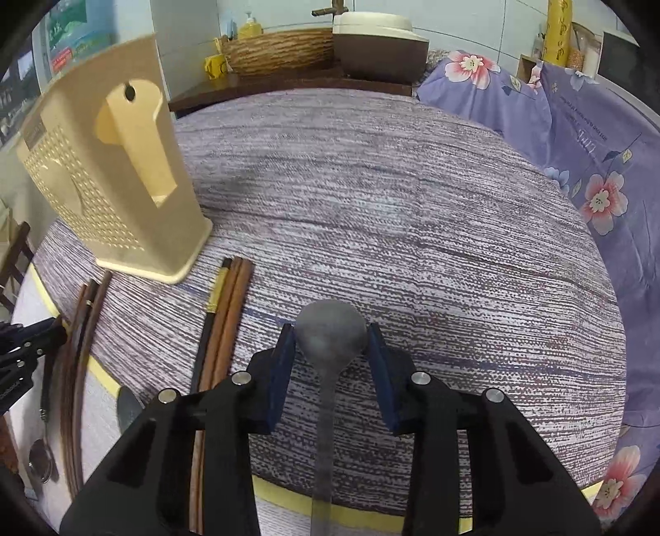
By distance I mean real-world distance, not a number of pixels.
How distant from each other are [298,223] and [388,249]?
6.7 cm

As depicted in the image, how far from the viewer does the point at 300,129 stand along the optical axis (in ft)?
0.936

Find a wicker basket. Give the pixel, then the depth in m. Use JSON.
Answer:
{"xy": [272, 52], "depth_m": 0.479}

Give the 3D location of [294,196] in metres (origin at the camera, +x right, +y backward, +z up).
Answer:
(-0.030, -0.202, 0.057)

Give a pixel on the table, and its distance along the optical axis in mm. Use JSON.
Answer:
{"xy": [413, 215], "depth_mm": 184}

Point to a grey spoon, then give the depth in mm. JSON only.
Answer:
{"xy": [330, 338], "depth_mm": 124}

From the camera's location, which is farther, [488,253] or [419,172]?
[419,172]

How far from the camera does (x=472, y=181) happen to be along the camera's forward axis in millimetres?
211

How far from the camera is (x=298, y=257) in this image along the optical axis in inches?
6.47

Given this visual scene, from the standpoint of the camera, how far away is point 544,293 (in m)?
0.133

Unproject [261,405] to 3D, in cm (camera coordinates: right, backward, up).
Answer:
(-2.0, -6.5, -4.1)

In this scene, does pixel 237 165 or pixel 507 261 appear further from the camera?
pixel 237 165

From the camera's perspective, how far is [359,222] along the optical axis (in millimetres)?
180

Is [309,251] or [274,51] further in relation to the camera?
[274,51]

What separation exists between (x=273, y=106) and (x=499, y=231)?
38.0 centimetres

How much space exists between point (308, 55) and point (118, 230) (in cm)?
68.9

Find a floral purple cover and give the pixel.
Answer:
(578, 144)

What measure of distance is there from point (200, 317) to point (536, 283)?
232 millimetres

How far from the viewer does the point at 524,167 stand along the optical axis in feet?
0.753

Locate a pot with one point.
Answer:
[380,45]

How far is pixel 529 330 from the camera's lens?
119 mm

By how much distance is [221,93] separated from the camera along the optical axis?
55.7 centimetres
